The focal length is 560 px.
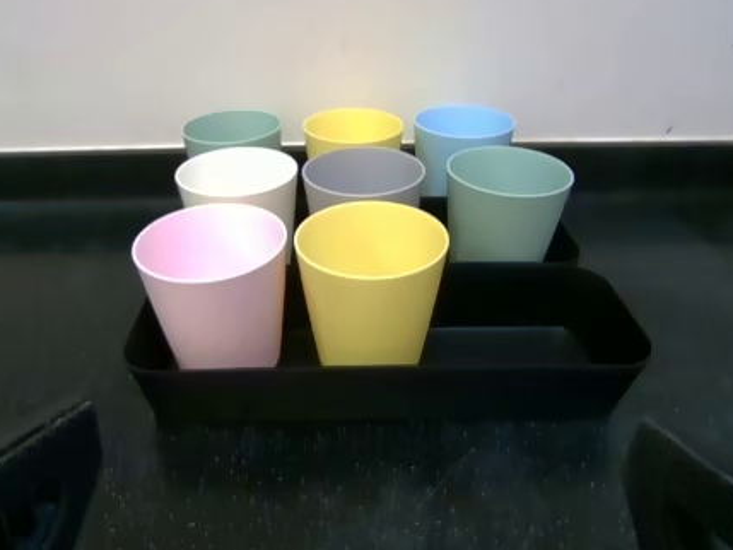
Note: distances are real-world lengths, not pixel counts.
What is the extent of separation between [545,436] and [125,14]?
1.462 feet

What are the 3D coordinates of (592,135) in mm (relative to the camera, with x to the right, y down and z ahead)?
(201, -125, 506)

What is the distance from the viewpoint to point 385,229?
305 mm

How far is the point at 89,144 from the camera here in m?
0.500

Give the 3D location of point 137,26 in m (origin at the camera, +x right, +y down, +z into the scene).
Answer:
(-0.192, -0.209, 0.450)

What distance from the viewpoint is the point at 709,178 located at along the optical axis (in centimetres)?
52.9

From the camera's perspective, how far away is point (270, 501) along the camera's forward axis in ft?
0.828

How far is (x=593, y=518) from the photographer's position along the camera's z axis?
24.9 centimetres

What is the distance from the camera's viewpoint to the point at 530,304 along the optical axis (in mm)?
350

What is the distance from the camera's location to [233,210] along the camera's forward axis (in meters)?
0.299

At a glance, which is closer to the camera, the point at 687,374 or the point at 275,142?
the point at 687,374

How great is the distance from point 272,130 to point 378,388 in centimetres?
26.5

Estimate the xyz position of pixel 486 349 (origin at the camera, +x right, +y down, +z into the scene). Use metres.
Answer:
(0.072, 0.045, 0.342)

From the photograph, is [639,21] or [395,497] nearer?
[395,497]

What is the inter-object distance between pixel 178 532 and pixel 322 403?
88 mm

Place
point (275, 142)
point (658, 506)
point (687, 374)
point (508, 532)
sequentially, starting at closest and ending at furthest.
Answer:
point (658, 506)
point (508, 532)
point (687, 374)
point (275, 142)

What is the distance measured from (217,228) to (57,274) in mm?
189

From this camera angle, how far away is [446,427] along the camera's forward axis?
0.956ft

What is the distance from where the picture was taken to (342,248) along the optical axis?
0.306 meters

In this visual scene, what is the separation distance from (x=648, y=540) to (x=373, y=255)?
0.771 ft

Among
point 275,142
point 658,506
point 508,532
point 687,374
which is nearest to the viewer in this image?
point 658,506

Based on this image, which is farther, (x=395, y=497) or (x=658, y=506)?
(x=395, y=497)

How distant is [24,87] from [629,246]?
0.536 metres
